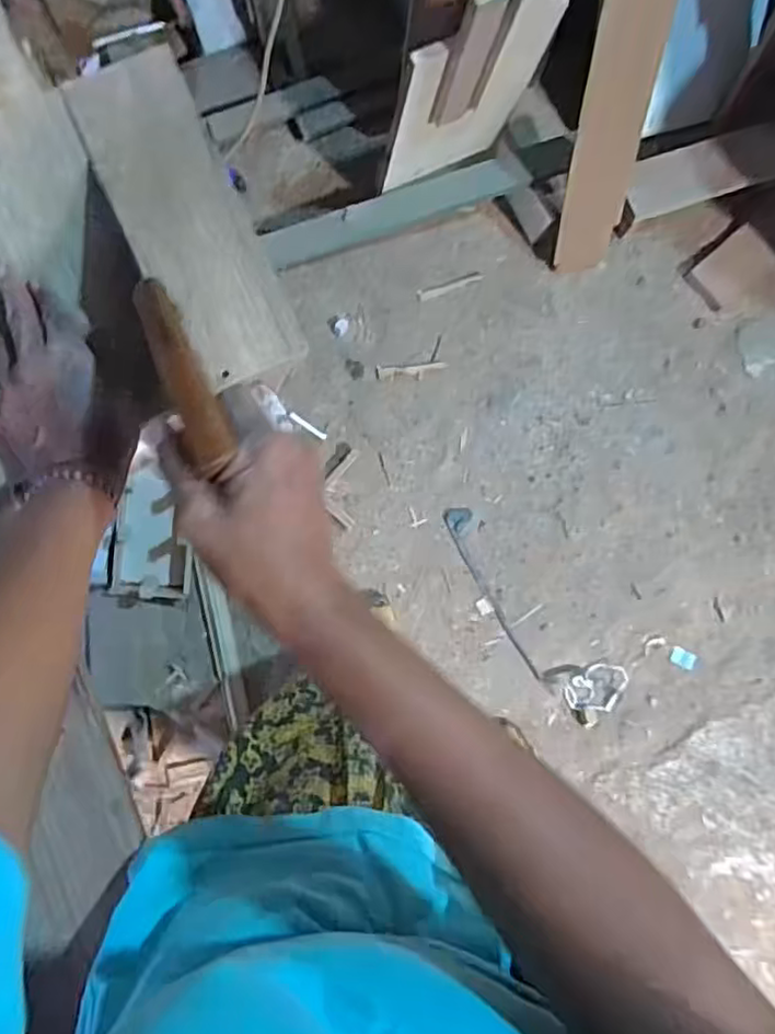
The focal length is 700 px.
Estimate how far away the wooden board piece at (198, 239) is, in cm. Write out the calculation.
Edge pixels: (116, 62), (269, 382)
Physical size: about 22.3 cm
Size in the image = sqrt((269 - 116)^2 + (382 - 62)^2) = 355 px
Depth = focal length * physical size / size in the image = 700 * 22.3 / 355 = 44.0 cm
